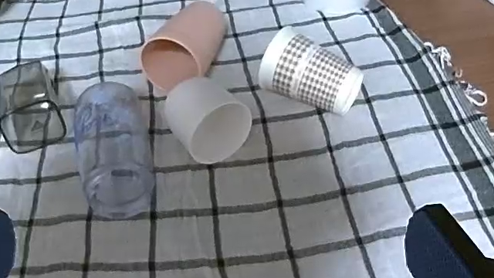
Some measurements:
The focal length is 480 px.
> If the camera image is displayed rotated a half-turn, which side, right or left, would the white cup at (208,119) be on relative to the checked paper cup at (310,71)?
right
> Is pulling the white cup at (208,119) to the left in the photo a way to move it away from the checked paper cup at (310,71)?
yes
